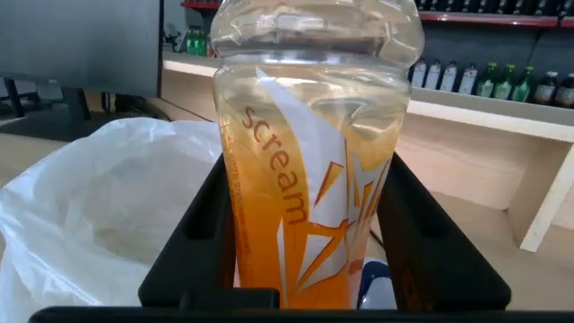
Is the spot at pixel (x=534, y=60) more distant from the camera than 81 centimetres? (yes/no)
Yes.
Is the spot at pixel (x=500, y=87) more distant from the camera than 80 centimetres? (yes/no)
Yes.
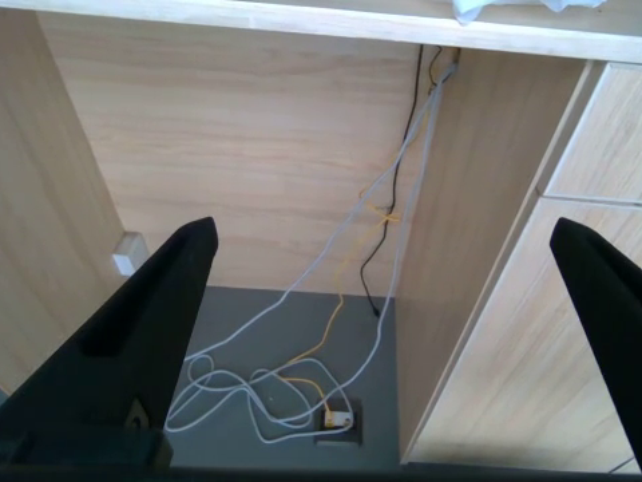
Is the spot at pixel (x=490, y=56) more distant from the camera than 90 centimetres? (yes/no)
No.
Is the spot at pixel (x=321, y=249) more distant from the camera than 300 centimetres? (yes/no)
No.
